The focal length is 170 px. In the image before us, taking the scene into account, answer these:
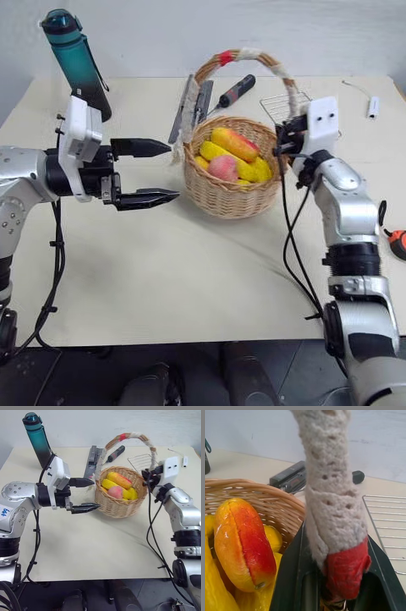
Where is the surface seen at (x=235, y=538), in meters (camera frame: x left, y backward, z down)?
(0.060, -0.146, 0.024)

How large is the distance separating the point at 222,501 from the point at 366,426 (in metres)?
0.46

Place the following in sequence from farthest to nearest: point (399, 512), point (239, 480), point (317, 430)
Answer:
point (399, 512)
point (239, 480)
point (317, 430)

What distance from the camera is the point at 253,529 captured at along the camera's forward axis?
15.7 centimetres

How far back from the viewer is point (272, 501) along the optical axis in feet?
0.66

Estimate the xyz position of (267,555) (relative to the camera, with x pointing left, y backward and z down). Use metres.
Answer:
(0.034, -0.149, 0.040)

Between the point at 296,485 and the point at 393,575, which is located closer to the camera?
the point at 393,575

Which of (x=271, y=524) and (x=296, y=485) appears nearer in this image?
(x=271, y=524)

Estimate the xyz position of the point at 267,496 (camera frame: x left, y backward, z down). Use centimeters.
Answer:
(4.5, -20.0, -1.7)

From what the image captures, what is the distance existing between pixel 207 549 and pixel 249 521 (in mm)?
45

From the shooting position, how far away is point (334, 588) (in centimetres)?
6.1

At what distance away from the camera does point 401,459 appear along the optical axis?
0.49 m

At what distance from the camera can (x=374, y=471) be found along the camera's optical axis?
0.53 m

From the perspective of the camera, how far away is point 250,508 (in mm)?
175

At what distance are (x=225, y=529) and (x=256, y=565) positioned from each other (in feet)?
0.15

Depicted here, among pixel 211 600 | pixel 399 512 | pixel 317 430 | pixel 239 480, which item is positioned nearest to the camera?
pixel 317 430

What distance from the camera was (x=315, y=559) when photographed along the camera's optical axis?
0.06m

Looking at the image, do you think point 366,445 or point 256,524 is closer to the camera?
point 256,524

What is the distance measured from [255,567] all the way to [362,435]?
19.76 inches

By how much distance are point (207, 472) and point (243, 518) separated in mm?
444

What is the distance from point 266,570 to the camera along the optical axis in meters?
0.14

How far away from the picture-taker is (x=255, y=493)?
0.20 m
